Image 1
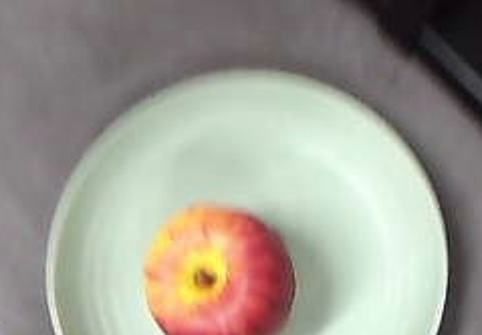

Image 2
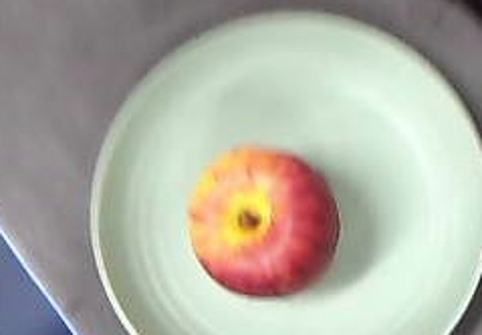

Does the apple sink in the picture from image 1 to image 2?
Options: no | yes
no
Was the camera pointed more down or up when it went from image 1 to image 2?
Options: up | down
down
